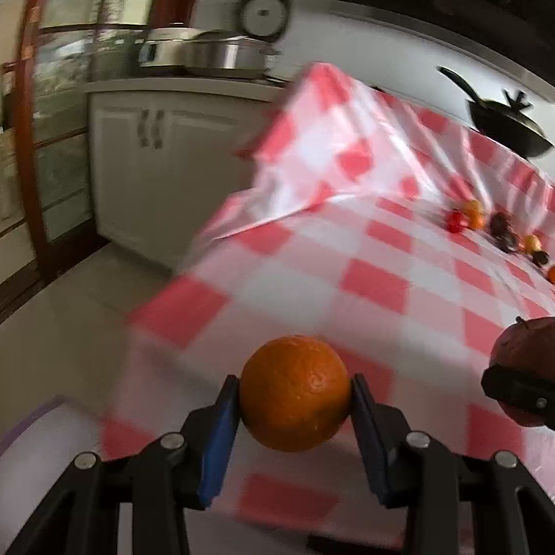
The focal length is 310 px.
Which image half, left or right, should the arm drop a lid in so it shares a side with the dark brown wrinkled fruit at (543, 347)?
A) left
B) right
B) right
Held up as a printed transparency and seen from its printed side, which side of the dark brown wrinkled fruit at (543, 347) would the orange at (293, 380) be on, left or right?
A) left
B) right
A) left
